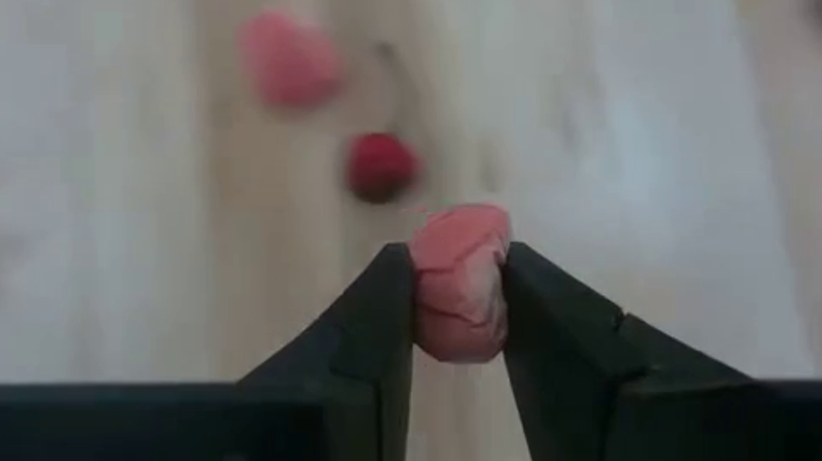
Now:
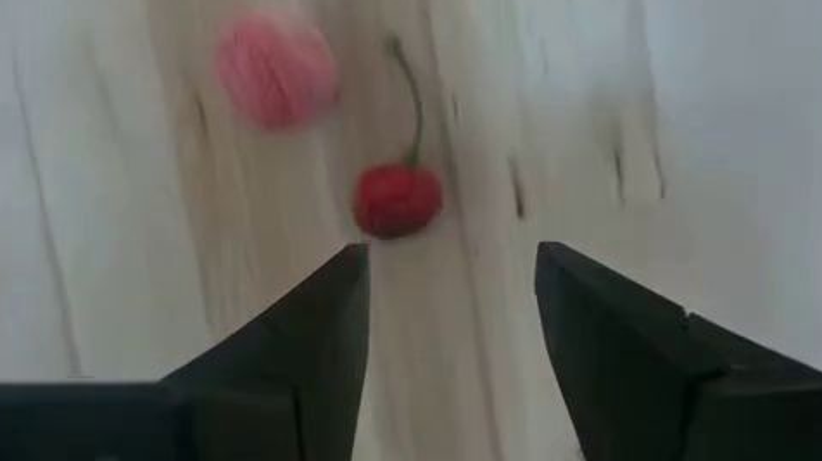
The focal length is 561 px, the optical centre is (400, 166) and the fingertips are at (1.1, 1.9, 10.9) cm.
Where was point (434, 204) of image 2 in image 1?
[414, 168]
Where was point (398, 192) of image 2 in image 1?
[383, 153]
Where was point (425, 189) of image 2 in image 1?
[407, 156]
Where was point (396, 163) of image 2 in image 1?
[383, 132]
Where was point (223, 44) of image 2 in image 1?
[246, 35]
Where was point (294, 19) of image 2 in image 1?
[305, 24]
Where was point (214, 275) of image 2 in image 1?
[219, 238]
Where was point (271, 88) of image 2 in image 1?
[282, 68]
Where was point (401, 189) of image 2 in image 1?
[386, 150]
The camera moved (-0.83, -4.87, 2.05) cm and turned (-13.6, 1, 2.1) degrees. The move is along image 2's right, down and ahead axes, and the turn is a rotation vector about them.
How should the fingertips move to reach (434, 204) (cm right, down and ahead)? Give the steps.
Same point in image 1: (414, 168)
Lens distortion: small
Without the rotation = (414, 168) rotated by (13.6, -1, -2.1) degrees = (402, 32)
Disparity in y = 32 − 204 = -172 px
Pixels from centre = 32 − 166 = -134 px
Depth = (focal length × move down − pixels from centre × move ahead) ÷ disparity = (561 × (-4.87) − (-134) × 2.05) ÷ (-172) = (-2732.07 − (-274.7)) ÷ (-172) = -2457.37 ÷ (-172) = 14.3 cm
Right of the camera = (x − centre x) × depth ÷ focal length = (434 − 400) × 14.3 ÷ 561 = 0.9 cm
Down from the camera = (y − centre y) × depth ÷ focal length = (204 − 166) × 14.3 ÷ 561 = 1.0 cm
Offset = (right, down, depth) − fingertips = (0.9, 1.0, 14.3) − (1.1, 1.9, 10.9) = (-0.2, -0.9, 3.4) cm
If I closed now, would that point be between the fingertips? no
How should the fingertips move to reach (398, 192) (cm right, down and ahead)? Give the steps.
Same point in image 1: (383, 153)
Lens distortion: small
Without the rotation = (383, 153) rotated by (13.6, -1, -2.1) degrees = (369, 17)
Disparity in y = 17 − 192 = -175 px
Pixels from centre = 17 − 166 = -149 px
Depth = (focal length × move down − pixels from centre × move ahead) ÷ disparity = (561 × (-4.87) − (-149) × 2.05) ÷ (-175) = (-2732.07 − (-305.45)) ÷ (-175) = -2426.62 ÷ (-175) = 13.9 cm
Right of the camera = (x − centre x) × depth ÷ focal length = (398 − 400) × 13.9 ÷ 561 = 0.0 cm
Down from the camera = (y − centre y) × depth ÷ focal length = (192 − 166) × 13.9 ÷ 561 = 0.6 cm
Offset = (right, down, depth) − fingertips = (0.0, 0.6, 13.9) − (1.1, 1.9, 10.9) = (-1.1, -1.3, 3.0) cm
If I closed now, would that point be between the fingertips? no
